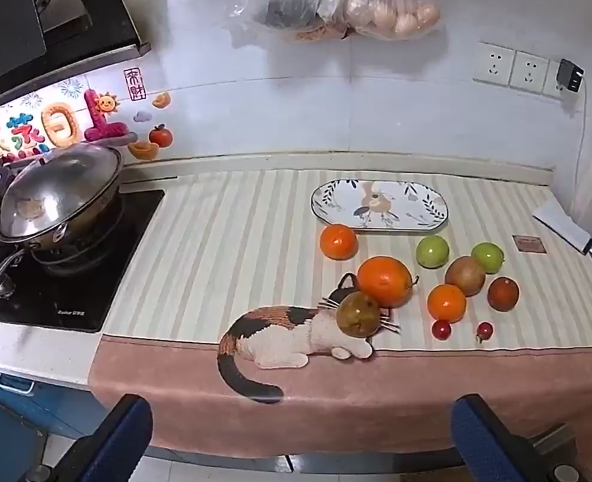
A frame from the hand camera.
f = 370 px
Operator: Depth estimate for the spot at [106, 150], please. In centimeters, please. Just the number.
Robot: 70.0
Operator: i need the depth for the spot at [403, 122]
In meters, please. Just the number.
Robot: 0.767
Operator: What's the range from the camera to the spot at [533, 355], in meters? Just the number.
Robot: 0.472
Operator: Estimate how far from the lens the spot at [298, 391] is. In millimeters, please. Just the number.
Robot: 469
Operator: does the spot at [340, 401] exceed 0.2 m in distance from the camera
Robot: Yes
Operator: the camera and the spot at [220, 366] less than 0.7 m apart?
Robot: Yes
